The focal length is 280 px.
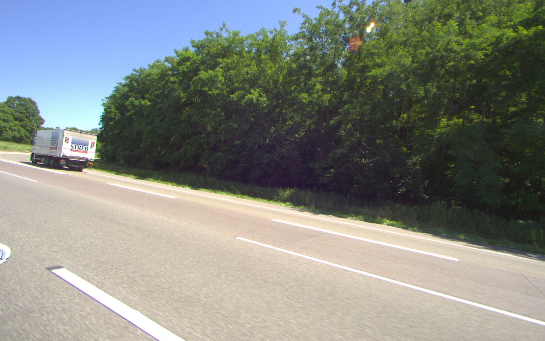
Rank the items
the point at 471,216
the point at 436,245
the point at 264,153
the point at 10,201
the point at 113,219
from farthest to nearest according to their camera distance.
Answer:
1. the point at 264,153
2. the point at 471,216
3. the point at 436,245
4. the point at 10,201
5. the point at 113,219

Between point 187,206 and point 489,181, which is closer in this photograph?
point 187,206

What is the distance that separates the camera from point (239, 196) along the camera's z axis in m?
19.9

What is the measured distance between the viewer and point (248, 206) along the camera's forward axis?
14942 mm

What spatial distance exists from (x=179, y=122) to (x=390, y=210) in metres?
23.1

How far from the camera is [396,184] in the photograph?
21014mm

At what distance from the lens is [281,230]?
8.63 meters

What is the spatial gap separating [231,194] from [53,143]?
17108 mm

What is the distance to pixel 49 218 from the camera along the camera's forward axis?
6.42m

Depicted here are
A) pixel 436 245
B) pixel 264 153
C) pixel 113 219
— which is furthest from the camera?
pixel 264 153

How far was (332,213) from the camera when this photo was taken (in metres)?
16.6

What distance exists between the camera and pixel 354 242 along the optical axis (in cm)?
851

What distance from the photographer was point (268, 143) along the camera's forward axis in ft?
87.9

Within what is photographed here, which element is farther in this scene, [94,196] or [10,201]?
[94,196]

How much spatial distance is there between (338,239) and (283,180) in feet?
61.9

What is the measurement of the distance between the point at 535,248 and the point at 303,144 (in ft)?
54.2

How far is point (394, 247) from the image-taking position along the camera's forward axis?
888cm

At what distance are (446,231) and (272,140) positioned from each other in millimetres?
15212

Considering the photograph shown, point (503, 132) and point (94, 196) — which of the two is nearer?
point (94, 196)

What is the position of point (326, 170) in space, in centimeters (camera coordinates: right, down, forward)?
(517, -1, 2676)

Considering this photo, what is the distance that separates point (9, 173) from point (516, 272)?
2289cm

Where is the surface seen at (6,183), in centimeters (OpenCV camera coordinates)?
(-1101, 51, 1168)

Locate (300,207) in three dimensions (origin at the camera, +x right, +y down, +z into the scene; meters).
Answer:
(1.86, 2.35, 18.51)
